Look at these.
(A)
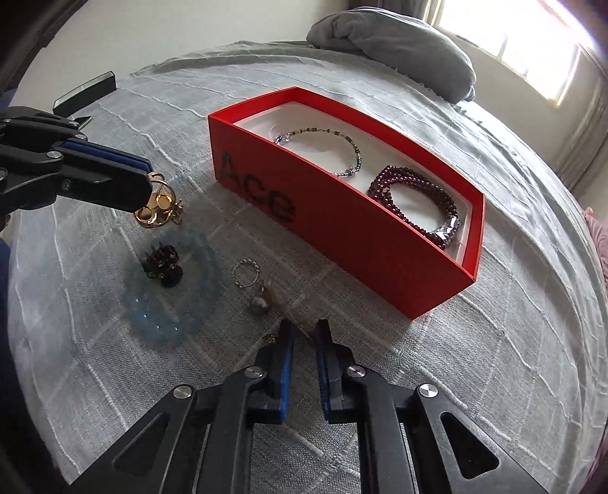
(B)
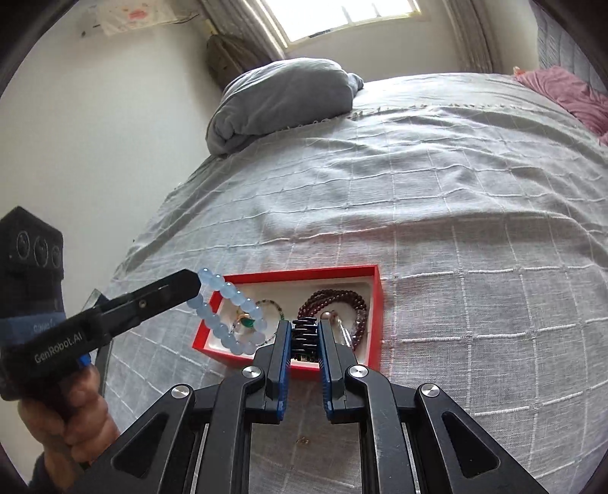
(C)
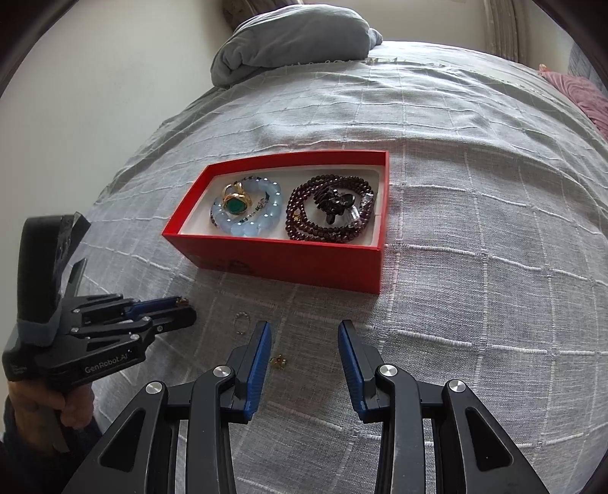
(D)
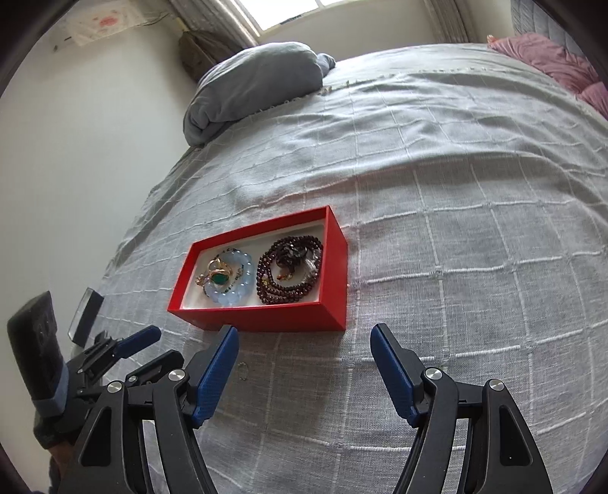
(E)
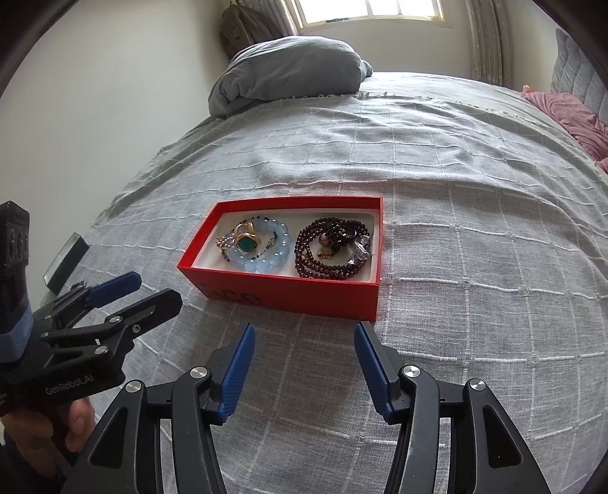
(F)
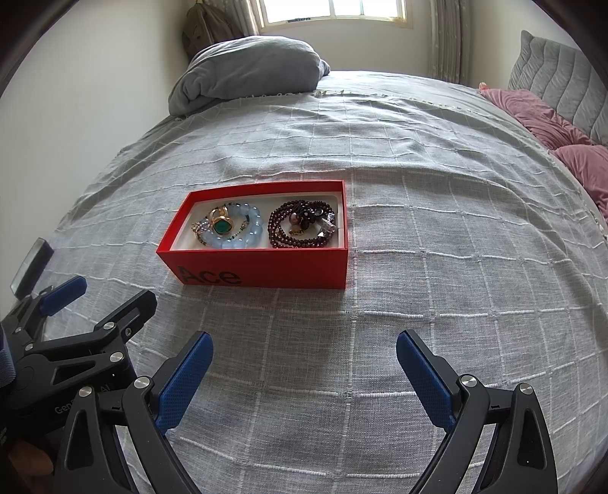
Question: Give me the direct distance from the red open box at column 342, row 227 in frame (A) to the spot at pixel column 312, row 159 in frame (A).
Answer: about 2.1 inches

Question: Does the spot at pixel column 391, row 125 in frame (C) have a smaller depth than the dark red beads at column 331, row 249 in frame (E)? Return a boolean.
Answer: false

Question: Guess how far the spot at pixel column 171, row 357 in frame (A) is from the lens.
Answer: about 4.1 inches

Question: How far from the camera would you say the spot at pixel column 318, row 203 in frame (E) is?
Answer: about 8.5 inches

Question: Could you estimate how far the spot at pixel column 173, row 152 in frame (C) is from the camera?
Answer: about 17.4 inches

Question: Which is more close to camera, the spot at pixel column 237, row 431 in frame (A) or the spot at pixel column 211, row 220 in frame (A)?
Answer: the spot at pixel column 237, row 431 in frame (A)

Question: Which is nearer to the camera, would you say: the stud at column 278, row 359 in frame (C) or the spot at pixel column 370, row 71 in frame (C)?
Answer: the stud at column 278, row 359 in frame (C)

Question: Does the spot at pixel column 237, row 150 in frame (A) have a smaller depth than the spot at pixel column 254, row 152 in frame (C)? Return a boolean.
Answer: true

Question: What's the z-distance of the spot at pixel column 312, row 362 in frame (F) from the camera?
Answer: about 7.1 inches

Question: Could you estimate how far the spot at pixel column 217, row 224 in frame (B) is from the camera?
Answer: about 19.0 inches

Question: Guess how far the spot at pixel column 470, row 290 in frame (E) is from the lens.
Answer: about 6.8 inches

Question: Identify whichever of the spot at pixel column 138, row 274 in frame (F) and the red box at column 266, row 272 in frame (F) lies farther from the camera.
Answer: the spot at pixel column 138, row 274 in frame (F)

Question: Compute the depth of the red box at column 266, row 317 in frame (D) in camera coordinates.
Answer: about 7.2 inches

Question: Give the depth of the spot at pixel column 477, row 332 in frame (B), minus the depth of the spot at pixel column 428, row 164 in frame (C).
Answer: -1.6 inches

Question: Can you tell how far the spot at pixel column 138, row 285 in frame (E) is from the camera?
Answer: about 7.0 inches

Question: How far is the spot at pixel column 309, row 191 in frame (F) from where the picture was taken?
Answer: about 9.2 inches

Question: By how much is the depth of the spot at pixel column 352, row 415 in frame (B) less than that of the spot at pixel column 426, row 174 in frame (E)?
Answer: 7.4 inches

